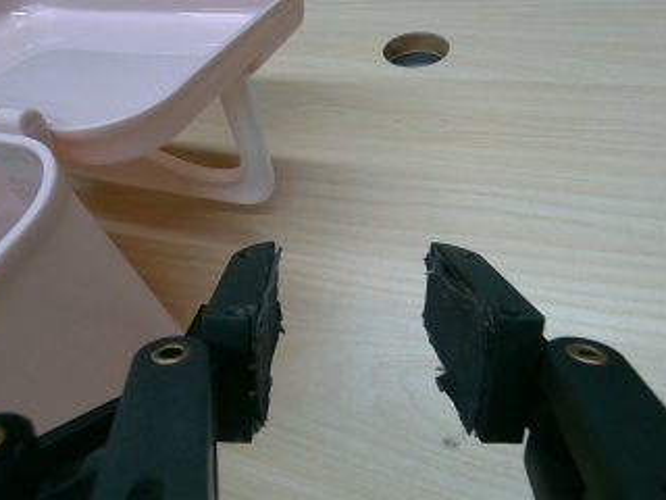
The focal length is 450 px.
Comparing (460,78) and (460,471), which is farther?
(460,78)

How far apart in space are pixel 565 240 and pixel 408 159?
0.10 m

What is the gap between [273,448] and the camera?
186 mm

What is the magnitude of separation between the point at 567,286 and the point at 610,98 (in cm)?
14.8

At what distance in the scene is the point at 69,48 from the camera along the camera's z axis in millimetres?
254

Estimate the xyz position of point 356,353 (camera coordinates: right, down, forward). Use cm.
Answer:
(1.1, 4.7, 20.7)

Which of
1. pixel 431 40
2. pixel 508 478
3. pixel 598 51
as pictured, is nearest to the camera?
pixel 508 478

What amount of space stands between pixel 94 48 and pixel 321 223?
0.16 meters

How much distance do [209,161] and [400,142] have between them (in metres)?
0.13

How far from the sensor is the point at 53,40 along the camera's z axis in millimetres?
262

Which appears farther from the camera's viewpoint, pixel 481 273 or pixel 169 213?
pixel 169 213

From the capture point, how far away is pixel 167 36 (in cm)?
24.7

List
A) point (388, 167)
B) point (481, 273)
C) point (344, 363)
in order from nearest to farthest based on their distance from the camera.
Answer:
1. point (481, 273)
2. point (344, 363)
3. point (388, 167)

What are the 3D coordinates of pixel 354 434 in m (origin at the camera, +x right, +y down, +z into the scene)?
(0.009, 0.076, 0.186)

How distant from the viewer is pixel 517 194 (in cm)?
25.1

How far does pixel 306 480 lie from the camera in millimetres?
178

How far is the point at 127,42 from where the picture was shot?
25.0 cm

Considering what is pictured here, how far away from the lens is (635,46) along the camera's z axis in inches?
12.42

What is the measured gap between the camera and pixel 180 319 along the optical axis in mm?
229

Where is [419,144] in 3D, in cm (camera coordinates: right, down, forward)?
(5.4, -6.6, 28.4)

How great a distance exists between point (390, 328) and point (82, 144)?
0.15m

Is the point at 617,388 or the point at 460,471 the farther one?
the point at 460,471

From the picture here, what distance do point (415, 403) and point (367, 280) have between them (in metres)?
0.07
